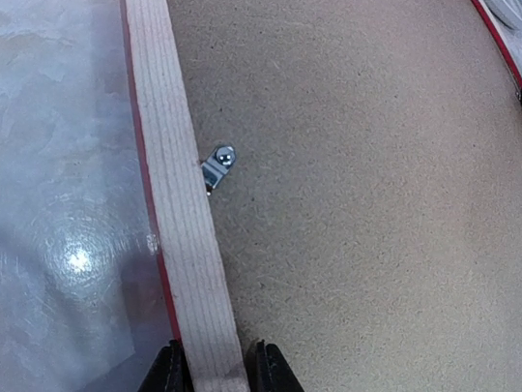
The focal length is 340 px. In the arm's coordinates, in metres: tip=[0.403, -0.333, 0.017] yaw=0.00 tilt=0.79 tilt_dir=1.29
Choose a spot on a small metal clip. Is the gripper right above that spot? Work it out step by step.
Small metal clip: pixel (217, 165)
Spot straight below the gripper: (214, 358)
Error right in the picture ≈ 0.003 m
Error up in the picture ≈ 0.064 m
Picture right, in the arm's axes = (cos(yaw), sin(yaw)) = (cos(0.00), sin(0.00)) = (1.000, 0.000)
Picture up, in the arm's axes = (-sin(yaw), cos(yaw)) = (0.000, 1.000)
Move = error right · picture right + error up · picture up = 0.003 · (1.000, 0.000) + 0.064 · (0.000, 1.000) = (0.003, 0.064) m
Target = tip + move = (0.403, -0.333) + (0.003, 0.064) = (0.406, -0.269) m
Length of the move = √(0.003² + 0.064²) = 0.064 m
Lined up (within 0.02 m)? 0.064 ≥ 0.02, so no
